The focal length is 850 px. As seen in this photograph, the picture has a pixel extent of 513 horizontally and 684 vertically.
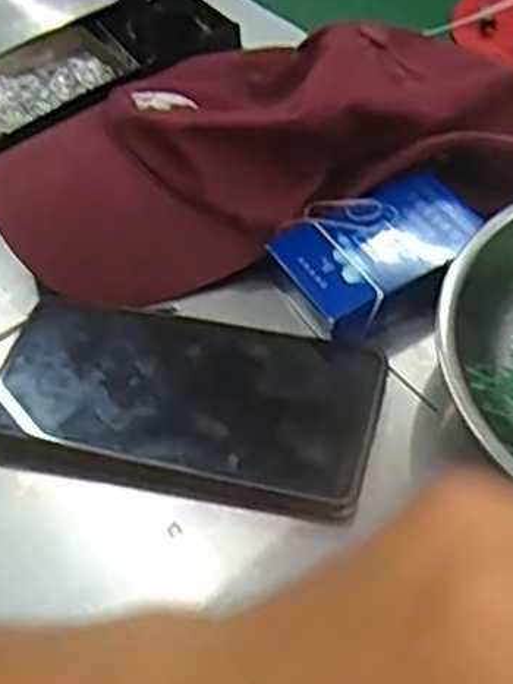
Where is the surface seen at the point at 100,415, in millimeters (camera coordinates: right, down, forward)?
(-66, 31, 353)

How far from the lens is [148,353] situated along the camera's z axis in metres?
0.37

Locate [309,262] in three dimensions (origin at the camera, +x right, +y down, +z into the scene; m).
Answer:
(0.024, -0.035, 0.382)

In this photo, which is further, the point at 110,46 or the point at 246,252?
the point at 110,46

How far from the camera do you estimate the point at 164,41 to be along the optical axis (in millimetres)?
509

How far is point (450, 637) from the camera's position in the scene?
145mm

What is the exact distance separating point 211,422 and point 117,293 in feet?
0.35

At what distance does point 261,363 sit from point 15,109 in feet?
0.78

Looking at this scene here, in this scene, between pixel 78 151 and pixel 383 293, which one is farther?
pixel 78 151

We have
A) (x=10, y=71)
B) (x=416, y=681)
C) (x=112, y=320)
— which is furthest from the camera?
(x=10, y=71)

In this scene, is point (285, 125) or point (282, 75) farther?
point (282, 75)

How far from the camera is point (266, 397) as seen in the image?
34.4cm

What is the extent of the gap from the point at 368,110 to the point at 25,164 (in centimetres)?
16.9

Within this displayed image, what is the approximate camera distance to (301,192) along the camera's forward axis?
15.82 inches

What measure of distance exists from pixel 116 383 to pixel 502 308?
16.6 centimetres

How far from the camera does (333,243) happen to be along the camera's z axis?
38.7 centimetres

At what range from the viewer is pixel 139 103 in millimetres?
403

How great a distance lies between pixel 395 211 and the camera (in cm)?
39.9

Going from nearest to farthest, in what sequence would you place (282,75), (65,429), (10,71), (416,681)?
(416,681), (65,429), (282,75), (10,71)

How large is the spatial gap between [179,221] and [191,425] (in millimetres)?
112

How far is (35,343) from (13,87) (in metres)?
0.20

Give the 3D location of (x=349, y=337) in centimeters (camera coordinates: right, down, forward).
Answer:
(4.0, -0.2, 37.2)

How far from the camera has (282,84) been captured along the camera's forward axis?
433mm
